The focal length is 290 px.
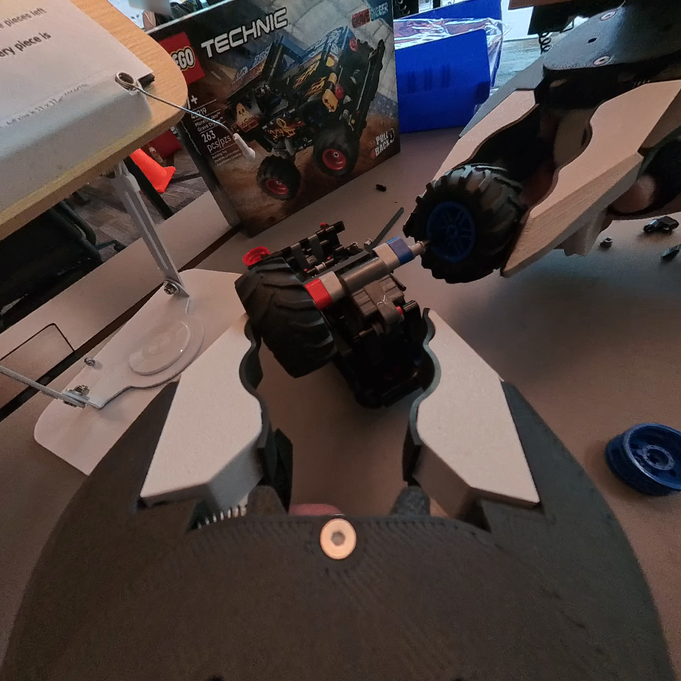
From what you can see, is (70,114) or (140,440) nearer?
(140,440)

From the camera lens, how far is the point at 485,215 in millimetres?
118

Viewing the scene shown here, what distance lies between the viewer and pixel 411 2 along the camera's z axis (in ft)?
7.064

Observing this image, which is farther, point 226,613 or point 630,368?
point 630,368

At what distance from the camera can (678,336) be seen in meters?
0.181

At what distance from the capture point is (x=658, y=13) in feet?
0.428

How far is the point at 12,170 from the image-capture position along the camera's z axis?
14.0 cm

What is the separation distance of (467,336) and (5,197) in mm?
281

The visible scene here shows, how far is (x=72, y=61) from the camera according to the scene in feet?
0.562

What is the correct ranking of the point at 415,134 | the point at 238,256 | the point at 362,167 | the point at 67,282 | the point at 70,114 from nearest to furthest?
the point at 70,114
the point at 238,256
the point at 362,167
the point at 415,134
the point at 67,282

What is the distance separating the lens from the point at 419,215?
145 millimetres

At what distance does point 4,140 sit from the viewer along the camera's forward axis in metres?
0.133

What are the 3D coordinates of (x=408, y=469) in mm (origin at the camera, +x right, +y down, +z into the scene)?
(18, 35, 77)

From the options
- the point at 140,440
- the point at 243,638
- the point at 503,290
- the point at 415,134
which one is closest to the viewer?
the point at 243,638

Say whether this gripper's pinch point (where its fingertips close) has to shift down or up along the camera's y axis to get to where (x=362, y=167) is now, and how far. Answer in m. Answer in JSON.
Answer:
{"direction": "up", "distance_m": 0.226}

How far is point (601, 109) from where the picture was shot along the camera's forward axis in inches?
4.99

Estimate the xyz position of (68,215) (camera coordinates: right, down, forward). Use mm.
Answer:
(-1021, -467, 1071)

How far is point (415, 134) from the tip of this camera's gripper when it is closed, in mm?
437

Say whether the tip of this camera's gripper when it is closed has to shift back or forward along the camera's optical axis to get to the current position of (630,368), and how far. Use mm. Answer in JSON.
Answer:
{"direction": "forward", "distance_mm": 26}

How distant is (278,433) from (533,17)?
1.829 metres

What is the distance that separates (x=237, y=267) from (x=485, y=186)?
0.291m

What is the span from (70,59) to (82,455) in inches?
10.62

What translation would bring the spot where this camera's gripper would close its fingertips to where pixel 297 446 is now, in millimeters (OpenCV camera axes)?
(-30, 88, 45)

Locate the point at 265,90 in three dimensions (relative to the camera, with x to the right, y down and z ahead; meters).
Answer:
(-0.075, -0.253, 0.289)

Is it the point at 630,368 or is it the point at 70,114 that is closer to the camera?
the point at 70,114

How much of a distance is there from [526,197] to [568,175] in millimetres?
71

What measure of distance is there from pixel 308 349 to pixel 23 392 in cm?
37.1
